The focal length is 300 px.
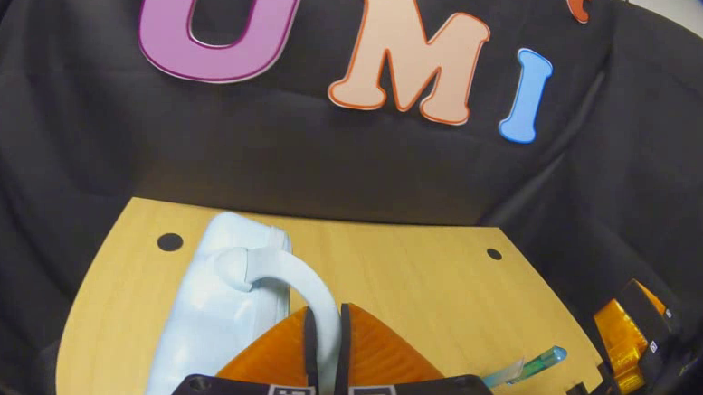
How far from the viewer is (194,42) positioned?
359 mm

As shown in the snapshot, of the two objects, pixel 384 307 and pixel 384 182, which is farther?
pixel 384 182

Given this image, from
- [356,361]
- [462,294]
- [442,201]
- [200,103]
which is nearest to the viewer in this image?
[356,361]

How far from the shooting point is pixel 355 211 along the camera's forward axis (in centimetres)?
70.7

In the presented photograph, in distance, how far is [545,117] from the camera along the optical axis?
669mm

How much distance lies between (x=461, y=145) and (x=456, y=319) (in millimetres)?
445

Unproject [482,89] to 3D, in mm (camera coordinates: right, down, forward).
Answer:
(300, -271, 565)

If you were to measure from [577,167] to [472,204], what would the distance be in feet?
1.415

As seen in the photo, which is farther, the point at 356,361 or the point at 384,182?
the point at 384,182

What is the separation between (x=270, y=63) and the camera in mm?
424

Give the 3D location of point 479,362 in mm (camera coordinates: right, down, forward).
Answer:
(251, 359, 431)

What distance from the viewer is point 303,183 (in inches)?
24.33

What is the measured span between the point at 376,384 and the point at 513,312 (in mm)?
671

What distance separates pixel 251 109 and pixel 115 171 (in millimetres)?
360

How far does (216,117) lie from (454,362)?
672 millimetres

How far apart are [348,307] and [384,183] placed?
0.548 metres

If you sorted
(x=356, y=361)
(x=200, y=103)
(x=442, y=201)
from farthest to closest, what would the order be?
1. (x=442, y=201)
2. (x=200, y=103)
3. (x=356, y=361)

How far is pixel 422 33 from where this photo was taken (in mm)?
452

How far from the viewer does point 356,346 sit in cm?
9.9

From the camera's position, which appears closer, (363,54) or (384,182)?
(363,54)

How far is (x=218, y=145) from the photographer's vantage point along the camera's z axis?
1.671 ft

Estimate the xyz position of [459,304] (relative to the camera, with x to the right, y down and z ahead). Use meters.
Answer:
(0.237, 0.265, 0.563)

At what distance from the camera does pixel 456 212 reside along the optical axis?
807 mm
